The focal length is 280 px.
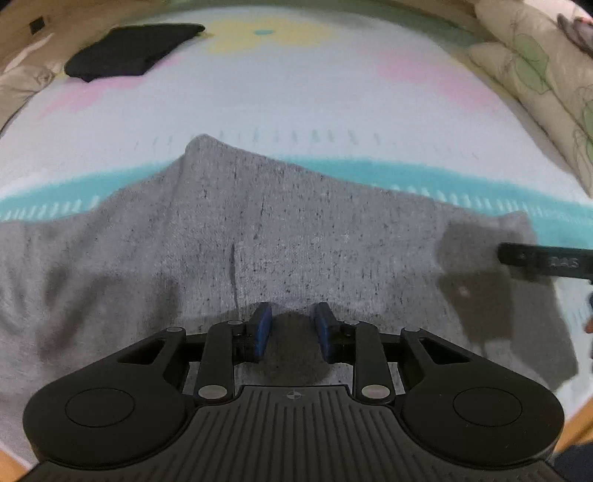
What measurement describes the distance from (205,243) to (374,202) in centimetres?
11.5

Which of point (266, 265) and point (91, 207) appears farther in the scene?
point (91, 207)

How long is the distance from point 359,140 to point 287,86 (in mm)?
139

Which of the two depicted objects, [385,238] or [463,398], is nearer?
[463,398]

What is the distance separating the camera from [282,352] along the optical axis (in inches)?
5.59

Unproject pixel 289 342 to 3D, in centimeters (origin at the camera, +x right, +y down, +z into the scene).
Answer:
(0.0, 5.0, 14.5)

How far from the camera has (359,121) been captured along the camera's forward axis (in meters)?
0.291

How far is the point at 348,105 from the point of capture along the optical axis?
0.309m

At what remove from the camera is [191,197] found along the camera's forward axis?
172 millimetres

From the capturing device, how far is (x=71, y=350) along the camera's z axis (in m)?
0.131

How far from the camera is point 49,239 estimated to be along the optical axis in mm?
161

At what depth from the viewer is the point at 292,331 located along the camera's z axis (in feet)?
0.482

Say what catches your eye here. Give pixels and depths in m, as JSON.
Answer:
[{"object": "folded black garment", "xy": [129, 52], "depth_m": 0.376}, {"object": "grey speckled pants", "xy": [281, 237], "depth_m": 0.170}]

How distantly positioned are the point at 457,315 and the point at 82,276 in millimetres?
254

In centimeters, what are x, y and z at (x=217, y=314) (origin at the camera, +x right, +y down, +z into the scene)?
(-4.1, 3.6, 14.9)

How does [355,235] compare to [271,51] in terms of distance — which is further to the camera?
[271,51]

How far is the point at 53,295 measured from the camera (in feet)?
0.469

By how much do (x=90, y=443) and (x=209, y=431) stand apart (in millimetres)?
27
